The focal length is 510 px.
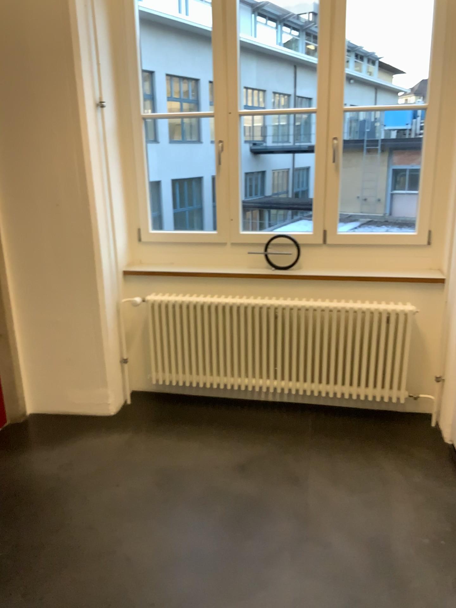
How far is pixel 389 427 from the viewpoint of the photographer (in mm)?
3047

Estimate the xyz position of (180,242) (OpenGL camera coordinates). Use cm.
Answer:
(-31, 37, -341)

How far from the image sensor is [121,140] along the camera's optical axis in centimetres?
320

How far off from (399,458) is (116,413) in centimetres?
172

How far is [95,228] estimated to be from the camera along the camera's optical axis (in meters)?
2.94

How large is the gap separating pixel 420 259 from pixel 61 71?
2320 mm

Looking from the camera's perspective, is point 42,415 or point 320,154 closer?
point 320,154

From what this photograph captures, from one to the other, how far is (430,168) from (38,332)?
255 cm

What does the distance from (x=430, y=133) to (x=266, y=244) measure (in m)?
1.16

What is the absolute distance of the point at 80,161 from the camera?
2.83m

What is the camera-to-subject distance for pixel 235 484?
256 centimetres

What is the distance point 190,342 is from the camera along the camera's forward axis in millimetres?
3229

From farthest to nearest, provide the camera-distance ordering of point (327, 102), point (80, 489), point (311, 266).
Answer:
point (311, 266), point (327, 102), point (80, 489)

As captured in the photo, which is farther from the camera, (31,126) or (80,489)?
(31,126)

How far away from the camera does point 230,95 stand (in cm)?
302

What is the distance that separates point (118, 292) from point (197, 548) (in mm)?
1761

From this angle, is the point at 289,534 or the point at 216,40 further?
the point at 216,40

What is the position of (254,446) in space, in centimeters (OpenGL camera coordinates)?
(15, -85, -289)

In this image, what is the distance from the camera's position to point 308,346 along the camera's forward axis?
312cm

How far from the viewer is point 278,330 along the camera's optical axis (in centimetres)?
312

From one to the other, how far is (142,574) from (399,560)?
1035mm

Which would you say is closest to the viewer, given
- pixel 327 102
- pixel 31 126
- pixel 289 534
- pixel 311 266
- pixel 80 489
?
pixel 289 534

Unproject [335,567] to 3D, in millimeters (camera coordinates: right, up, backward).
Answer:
(432, -1082, -2039)
